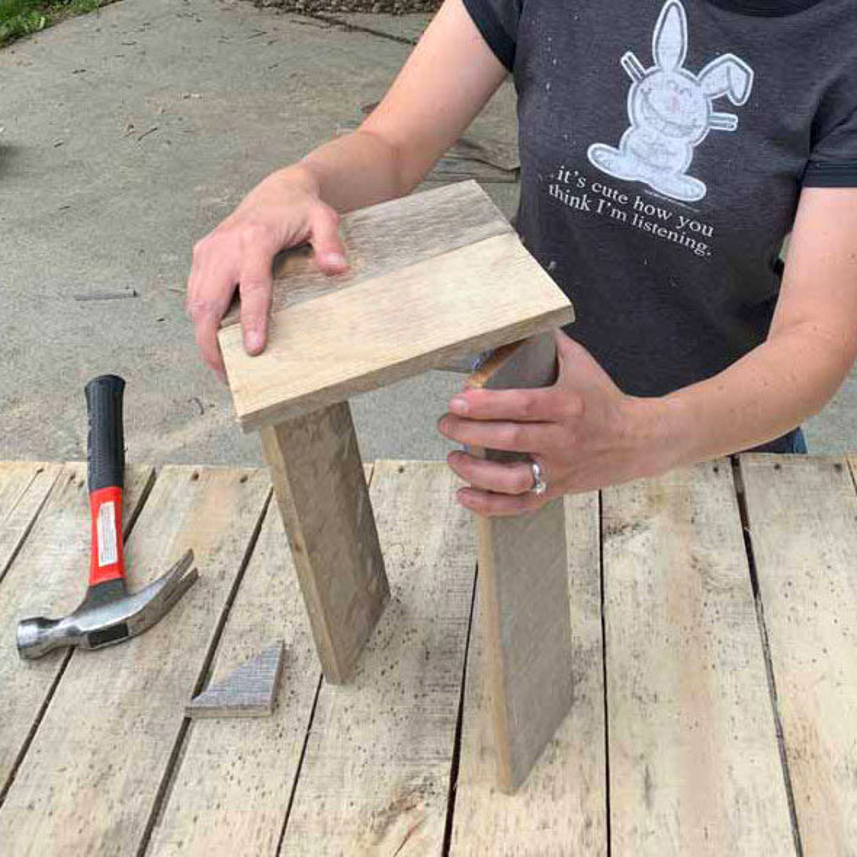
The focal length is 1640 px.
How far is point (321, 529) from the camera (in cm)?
104.6
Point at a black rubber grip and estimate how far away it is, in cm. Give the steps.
Position in the image: (105, 432)
Endpoints: (105, 375), (105, 487)
Span in the image = 487 - 375 = 112 px
Real span: about 8.6 cm
Distance from the camera = focal length * real span / span in the image = 1640 * 8.6 / 112 = 125.9 cm
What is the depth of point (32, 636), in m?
1.098
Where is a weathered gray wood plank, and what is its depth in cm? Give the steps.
Position in the image: (525, 594)
Endpoints: (525, 342), (525, 777)
Span in the image = 777 - 342 = 435 px
Real span: about 26.4 cm
Distance from the camera = focal length * real span / span in the image = 1640 * 26.4 / 435 = 99.5 cm
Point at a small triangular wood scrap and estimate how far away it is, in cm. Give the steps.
Position in the image: (243, 689)
Endpoints: (189, 716), (282, 664)
Span in the image = sqrt((282 - 189)^2 + (716 - 664)^2) = 107 px
Real span: about 6.9 cm
Distance from the camera = focal length * real span / span in the image = 1640 * 6.9 / 107 = 105.8 cm
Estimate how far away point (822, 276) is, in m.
1.040
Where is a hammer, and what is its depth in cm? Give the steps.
Position in the image: (105, 549)
Endpoints: (99, 648), (116, 378)
Span in the image = sqrt((116 - 99)^2 + (648 - 378)^2) = 271 px
Real span: about 18.8 cm
Distance from the camera = focal length * real span / span in the image = 1640 * 18.8 / 271 = 113.8 cm
